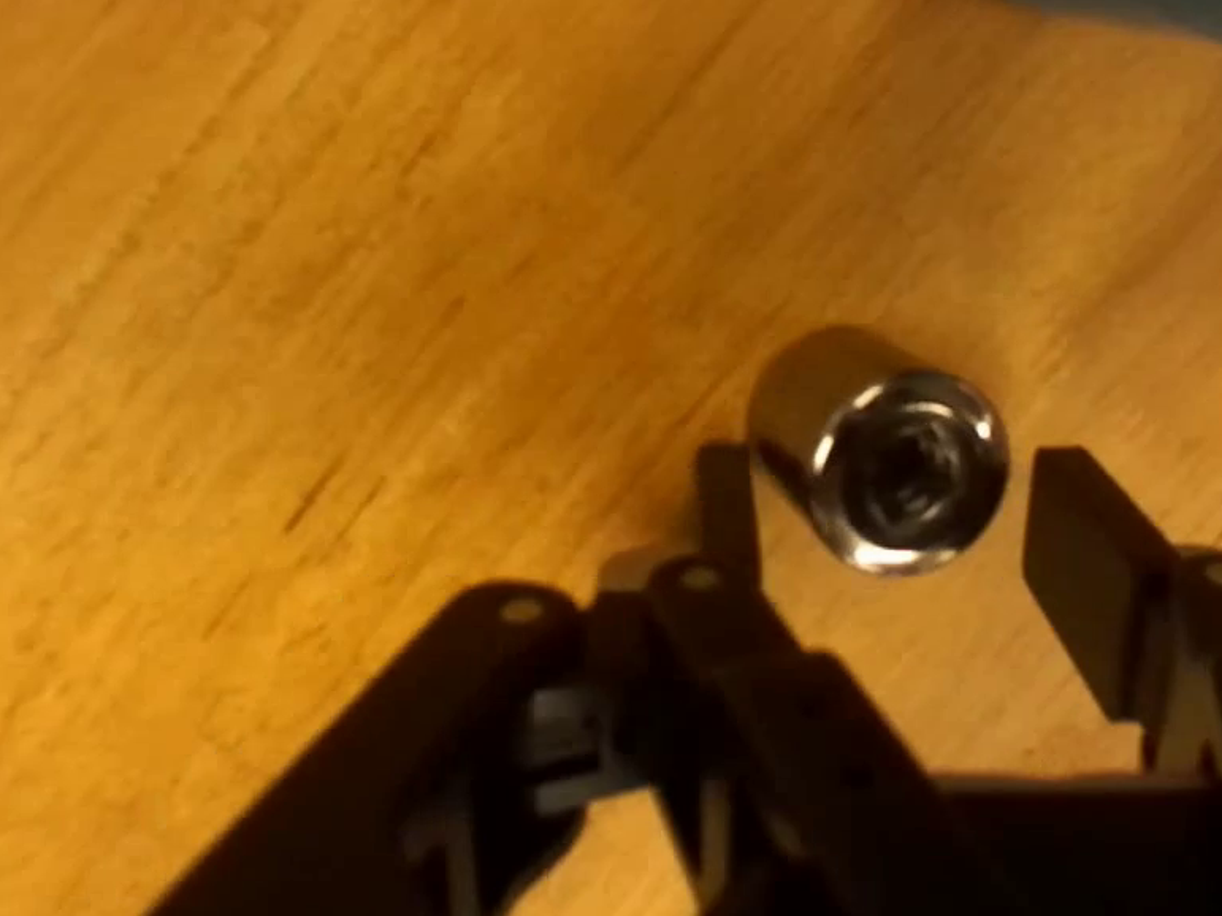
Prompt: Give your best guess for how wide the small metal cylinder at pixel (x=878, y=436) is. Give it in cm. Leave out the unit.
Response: 3.6

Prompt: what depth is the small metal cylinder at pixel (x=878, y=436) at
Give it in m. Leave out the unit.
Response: 0.150

